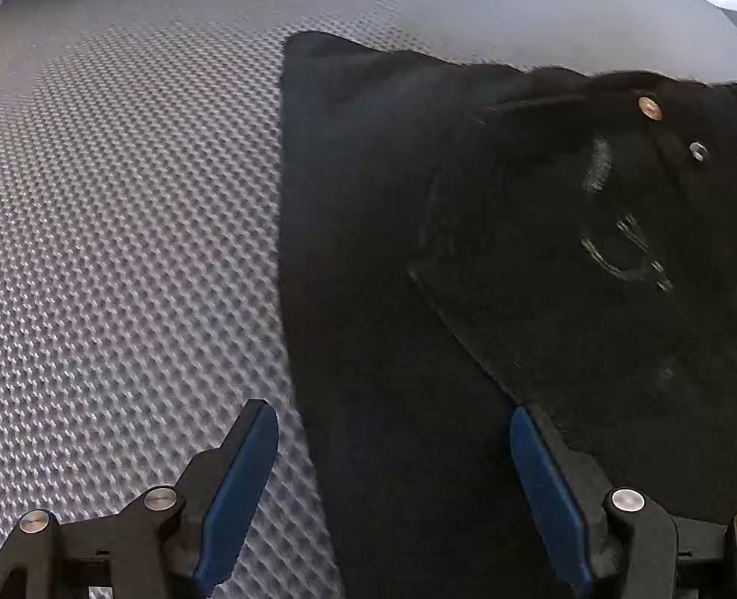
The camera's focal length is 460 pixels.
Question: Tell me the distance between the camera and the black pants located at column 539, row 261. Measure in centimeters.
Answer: 13.1 cm.

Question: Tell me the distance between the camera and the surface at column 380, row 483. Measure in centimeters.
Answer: 11.1 cm.

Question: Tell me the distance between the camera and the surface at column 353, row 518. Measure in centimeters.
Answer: 11.0 cm.

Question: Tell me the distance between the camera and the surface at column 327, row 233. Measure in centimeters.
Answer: 13.6 cm.

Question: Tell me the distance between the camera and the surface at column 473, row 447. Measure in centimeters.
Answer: 11.2 cm.

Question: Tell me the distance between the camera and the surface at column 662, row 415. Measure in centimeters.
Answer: 11.3 cm.

